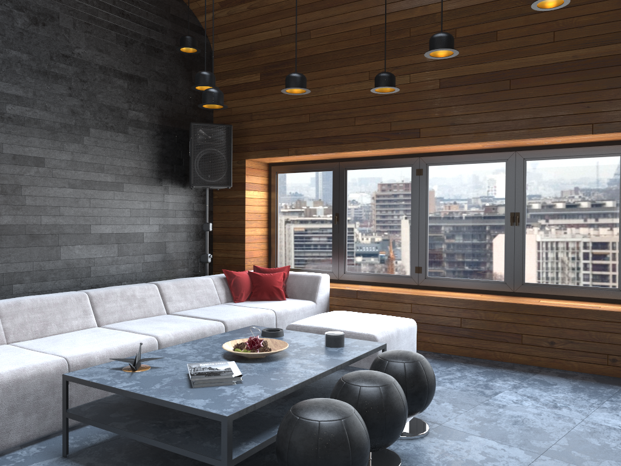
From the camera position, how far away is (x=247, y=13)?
19.6 ft

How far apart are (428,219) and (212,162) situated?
2.55 m

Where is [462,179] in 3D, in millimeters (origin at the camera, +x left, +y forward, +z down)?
(-1531, 5419, -530)

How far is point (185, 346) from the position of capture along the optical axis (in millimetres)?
3426

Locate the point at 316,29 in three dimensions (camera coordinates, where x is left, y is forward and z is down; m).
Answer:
(-0.07, 5.73, -2.16)

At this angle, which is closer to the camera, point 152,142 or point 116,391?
point 116,391

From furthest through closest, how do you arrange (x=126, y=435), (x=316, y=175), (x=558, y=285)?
(x=316, y=175) → (x=558, y=285) → (x=126, y=435)

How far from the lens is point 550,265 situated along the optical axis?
499 centimetres

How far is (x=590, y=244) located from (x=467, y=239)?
43.1 inches

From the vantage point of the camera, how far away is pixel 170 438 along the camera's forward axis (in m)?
2.45

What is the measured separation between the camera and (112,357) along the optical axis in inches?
132

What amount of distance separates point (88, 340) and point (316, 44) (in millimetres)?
3825

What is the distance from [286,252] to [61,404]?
148 inches

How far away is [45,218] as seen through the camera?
4731 mm

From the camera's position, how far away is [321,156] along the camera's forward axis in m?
5.98

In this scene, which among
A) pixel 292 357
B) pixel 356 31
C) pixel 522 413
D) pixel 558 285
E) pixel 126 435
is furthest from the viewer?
pixel 356 31

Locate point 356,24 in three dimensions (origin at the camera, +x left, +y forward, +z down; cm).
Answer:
(-47, 549, -212)

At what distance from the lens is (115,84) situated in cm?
533

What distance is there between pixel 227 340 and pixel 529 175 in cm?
327

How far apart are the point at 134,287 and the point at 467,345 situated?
300 centimetres

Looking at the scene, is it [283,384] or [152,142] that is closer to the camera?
[283,384]

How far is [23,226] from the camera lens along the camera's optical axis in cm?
457

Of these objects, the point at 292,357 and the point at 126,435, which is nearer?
the point at 126,435
